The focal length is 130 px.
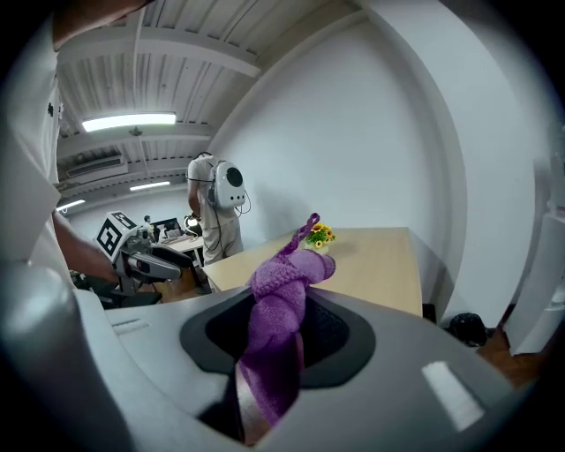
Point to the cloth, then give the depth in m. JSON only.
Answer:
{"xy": [277, 327], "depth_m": 0.073}

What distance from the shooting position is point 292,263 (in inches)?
3.85

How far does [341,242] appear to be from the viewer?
748 millimetres

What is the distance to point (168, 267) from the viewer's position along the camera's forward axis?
0.580ft

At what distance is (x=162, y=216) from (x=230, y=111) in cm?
398.8

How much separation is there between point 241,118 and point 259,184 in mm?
1010

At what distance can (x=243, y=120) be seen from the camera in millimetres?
1517

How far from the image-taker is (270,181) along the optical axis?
1.47 m

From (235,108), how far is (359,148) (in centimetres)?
176.0

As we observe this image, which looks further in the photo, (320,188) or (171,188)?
(171,188)

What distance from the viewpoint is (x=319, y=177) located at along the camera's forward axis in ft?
3.50

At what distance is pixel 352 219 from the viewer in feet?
3.14

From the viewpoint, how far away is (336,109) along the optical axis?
0.79 metres

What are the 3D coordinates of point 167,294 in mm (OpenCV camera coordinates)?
(-1884, 1174, 1615)

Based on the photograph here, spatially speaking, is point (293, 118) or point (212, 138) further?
point (212, 138)

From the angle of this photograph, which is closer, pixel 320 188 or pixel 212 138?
pixel 320 188

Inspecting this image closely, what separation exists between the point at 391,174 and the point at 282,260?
3.224ft

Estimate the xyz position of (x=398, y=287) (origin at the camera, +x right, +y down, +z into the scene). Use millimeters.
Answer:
(314, 176, 273)
